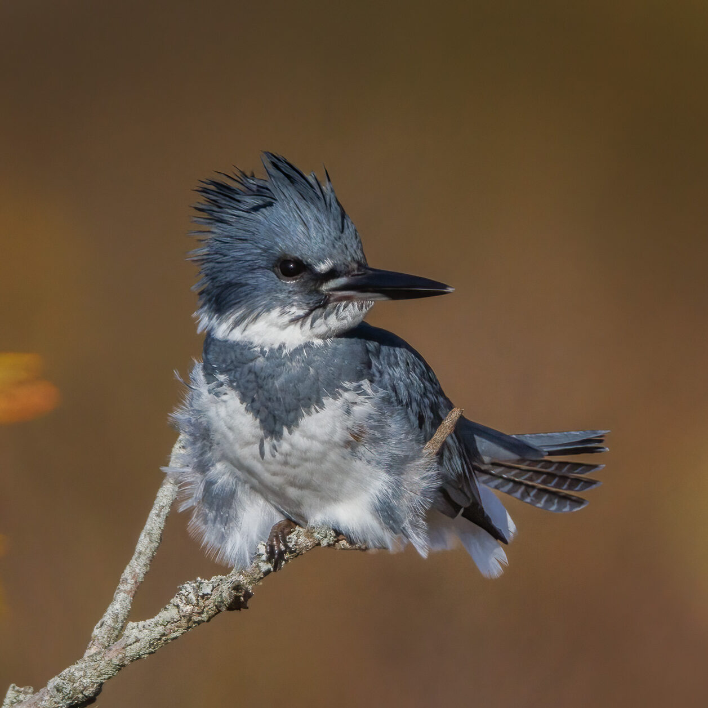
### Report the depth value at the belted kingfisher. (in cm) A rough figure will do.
Around 50 cm.

